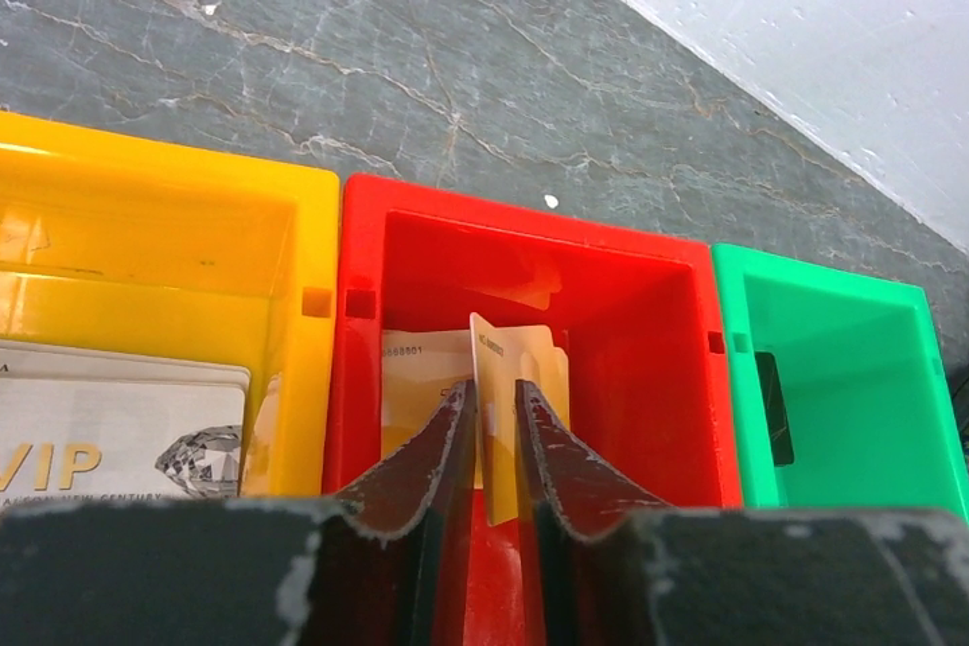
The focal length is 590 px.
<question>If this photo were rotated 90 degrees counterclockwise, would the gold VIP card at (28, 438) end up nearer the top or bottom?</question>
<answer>bottom</answer>
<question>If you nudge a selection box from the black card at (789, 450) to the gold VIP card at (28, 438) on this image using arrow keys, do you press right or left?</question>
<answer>left</answer>
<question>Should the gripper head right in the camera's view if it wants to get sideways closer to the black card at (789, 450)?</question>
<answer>yes</answer>
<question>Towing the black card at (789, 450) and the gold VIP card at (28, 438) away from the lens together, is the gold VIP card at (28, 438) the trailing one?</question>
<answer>yes</answer>
